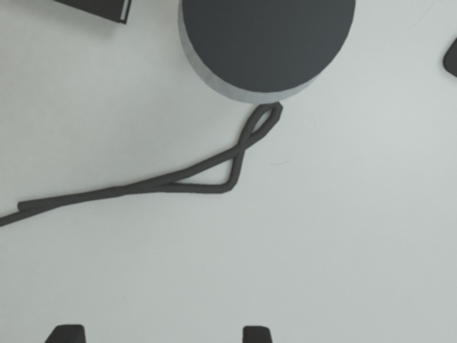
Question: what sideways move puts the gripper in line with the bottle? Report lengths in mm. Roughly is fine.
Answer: It's 22 millimeters to the right.

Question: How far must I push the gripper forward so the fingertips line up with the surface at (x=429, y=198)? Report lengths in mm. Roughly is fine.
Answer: Still 127 millimeters.

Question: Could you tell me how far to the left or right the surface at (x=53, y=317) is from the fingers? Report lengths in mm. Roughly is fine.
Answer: Roughly 99 millimeters to the left.

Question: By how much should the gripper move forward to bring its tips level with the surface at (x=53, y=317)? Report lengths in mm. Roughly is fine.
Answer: Looks like 136 millimeters.

